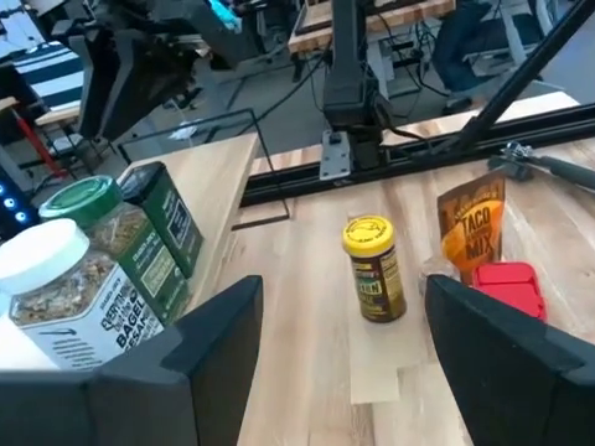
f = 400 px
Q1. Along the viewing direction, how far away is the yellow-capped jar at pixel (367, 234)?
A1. Estimated at 36.9 centimeters.

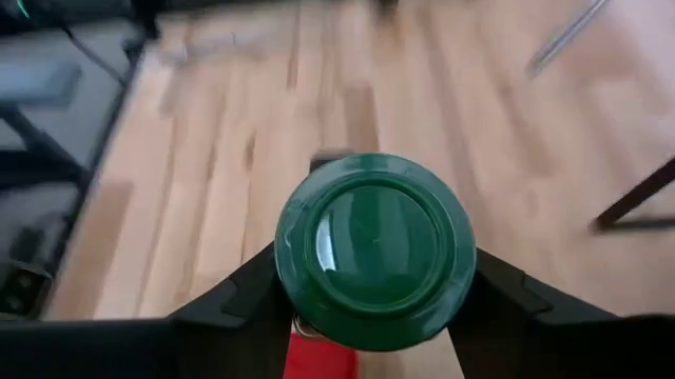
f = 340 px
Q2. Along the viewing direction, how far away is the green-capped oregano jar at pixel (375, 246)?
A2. Estimated at 7.6 centimeters.

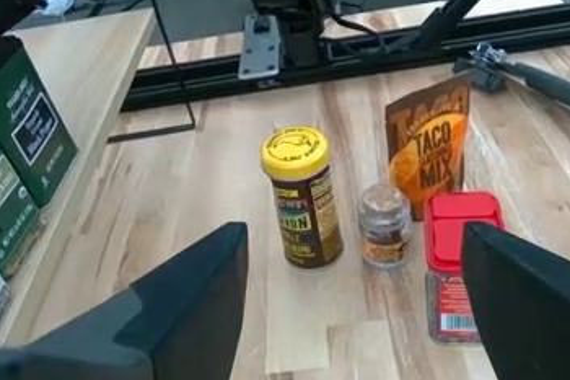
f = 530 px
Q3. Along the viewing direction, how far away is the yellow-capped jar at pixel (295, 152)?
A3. Estimated at 36.6 centimeters.

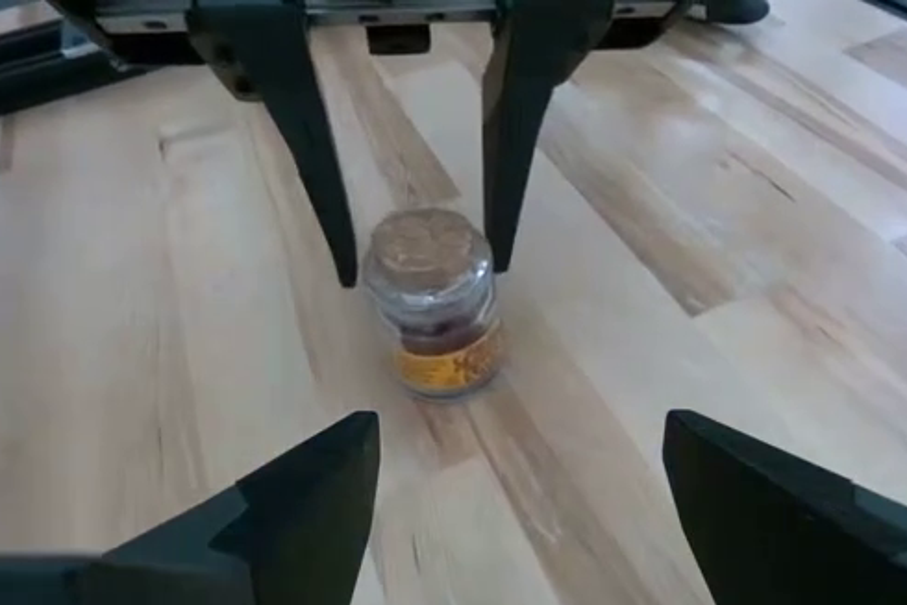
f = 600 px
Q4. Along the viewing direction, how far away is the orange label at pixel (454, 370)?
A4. Estimated at 19.6 centimeters.

